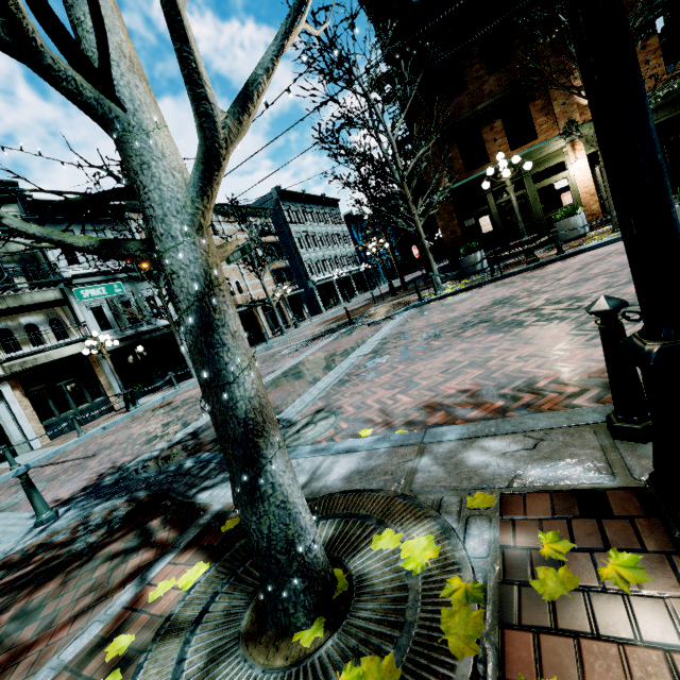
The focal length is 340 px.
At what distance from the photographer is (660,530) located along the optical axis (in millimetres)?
1512

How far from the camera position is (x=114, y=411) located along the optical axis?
1764cm

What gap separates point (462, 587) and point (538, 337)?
4110 mm

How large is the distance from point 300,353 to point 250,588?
1091 cm

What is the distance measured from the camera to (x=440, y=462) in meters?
2.57

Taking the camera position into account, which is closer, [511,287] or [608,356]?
[608,356]

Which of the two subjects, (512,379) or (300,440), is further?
(300,440)

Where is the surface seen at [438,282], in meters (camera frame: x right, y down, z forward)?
(3.87, -2.28, 13.40)

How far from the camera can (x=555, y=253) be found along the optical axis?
11797 mm

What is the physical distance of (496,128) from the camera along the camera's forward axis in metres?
13.9

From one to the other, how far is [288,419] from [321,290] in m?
33.0

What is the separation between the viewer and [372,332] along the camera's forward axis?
11086 mm

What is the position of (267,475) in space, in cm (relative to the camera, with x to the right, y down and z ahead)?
(-37, 68, 172)

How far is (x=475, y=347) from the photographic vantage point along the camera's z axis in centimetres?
542

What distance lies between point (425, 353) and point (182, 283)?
16.8 ft

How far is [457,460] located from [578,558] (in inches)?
39.9

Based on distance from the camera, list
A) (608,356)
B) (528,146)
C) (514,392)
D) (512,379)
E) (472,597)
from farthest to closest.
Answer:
(528,146) → (512,379) → (514,392) → (608,356) → (472,597)

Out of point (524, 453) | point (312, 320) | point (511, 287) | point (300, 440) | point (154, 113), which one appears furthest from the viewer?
point (312, 320)

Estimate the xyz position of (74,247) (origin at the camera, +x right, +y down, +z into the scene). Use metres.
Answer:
(-1.59, -0.56, 2.03)

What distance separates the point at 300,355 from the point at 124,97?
10.7 metres

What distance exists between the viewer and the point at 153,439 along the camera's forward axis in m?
8.01

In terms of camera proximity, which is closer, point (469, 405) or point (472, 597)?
point (472, 597)

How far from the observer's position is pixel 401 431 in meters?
3.60
